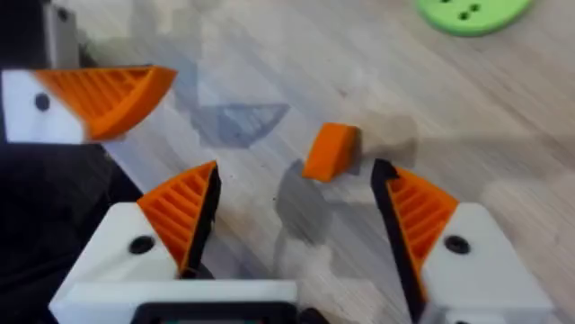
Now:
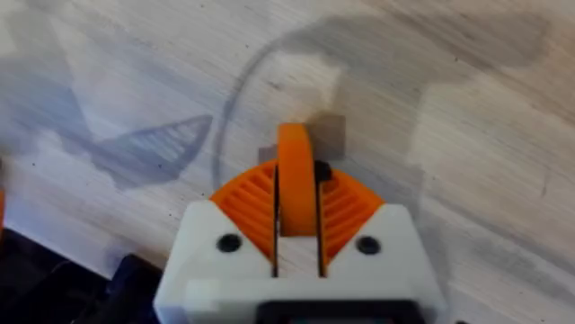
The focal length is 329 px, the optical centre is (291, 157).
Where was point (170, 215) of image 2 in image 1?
[231, 176]
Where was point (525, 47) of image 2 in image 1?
[552, 105]
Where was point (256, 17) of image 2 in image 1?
[343, 41]
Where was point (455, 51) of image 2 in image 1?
[492, 97]
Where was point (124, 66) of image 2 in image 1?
[239, 56]
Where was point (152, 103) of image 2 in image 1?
[249, 86]
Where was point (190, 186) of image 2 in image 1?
[254, 157]
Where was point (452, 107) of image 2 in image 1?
[482, 142]
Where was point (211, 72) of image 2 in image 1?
[298, 73]
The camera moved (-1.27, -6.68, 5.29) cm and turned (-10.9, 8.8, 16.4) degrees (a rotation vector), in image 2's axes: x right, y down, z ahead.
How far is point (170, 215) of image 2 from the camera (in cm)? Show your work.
Same point in image 1: (231, 176)
Lens distortion: small
Corrected for the turn = (231, 176) rotated by (10.9, -8.8, -16.4) degrees = (176, 138)
Disparity in y = 138 - 215 = -77 px
Pixels from centre = 138 - 157 = -19 px
Depth = (focal length * move down - pixels from centre * move ahead) / disparity = (329 * (-6.68) - (-19) * 5.29) / (-77) = (-2197.72 - (-100.51)) / (-77) = -2097.21 / (-77) = 27.2 cm
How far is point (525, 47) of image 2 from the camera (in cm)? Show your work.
Same point in image 1: (552, 105)
Lens distortion: small
Corrected for the turn = (552, 105) rotated by (10.9, -8.8, -16.4) degrees = (460, -17)
Disparity in x = 460 - 525 = -65 px
Pixels from centre = 460 - 291 = 169 px
Depth = (focal length * move right - pixels from centre * move ahead) / disparity = (329 * (-1.27) - 169 * 5.29) / (-65) = (-417.83 - 894.01) / (-65) = -1311.84 / (-65) = 20.2 cm
